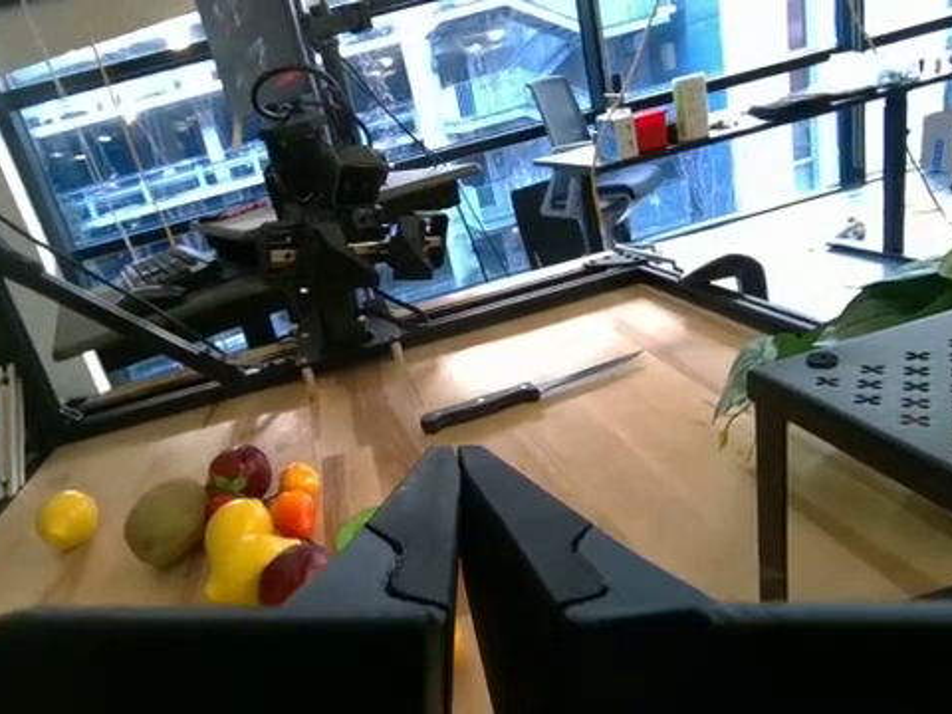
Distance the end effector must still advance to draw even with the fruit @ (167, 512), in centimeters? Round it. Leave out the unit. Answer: 28
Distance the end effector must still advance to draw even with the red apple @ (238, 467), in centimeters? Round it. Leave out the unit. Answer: 33
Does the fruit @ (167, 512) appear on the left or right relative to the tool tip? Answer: left
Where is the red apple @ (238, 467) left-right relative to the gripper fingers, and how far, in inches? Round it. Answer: left by 5
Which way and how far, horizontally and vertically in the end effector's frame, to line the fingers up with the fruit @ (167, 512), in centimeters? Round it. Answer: left by 18 / down by 20
